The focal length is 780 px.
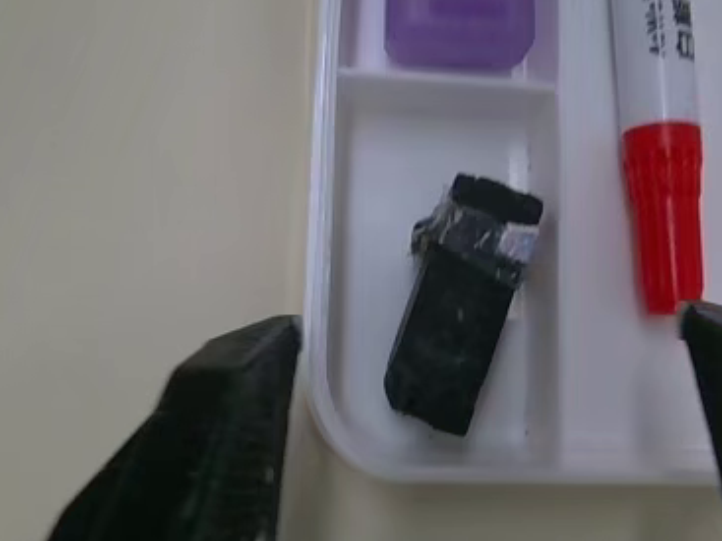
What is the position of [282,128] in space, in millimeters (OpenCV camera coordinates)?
(-16, -28, 155)

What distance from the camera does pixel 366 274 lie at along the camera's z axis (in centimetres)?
15.0

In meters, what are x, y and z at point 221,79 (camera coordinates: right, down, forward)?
(-0.028, -0.038, 0.155)

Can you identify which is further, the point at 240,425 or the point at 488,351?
the point at 488,351

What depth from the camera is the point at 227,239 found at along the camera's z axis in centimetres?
15.1

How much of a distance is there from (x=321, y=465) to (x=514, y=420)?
3.7 cm

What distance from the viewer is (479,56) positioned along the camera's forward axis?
0.473 feet

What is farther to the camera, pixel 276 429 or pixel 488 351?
pixel 488 351

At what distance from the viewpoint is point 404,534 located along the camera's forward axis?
145 mm

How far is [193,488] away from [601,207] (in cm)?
11.2

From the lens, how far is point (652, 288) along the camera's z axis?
14.3 cm

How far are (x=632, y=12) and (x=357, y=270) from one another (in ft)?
0.247

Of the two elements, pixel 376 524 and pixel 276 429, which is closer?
pixel 276 429

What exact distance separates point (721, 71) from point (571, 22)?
3.4 cm

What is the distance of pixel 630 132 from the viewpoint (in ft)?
0.479

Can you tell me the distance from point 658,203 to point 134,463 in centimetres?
10.9

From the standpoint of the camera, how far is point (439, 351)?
134 millimetres

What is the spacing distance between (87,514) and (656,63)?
0.417 ft

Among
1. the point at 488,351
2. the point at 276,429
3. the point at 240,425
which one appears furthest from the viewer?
the point at 488,351

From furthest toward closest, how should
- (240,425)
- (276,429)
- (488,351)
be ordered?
(488,351) > (276,429) > (240,425)

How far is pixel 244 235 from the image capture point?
0.151 meters

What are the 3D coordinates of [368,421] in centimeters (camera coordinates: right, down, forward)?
(0.2, 2.8, 14.5)

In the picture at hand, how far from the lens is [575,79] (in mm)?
158
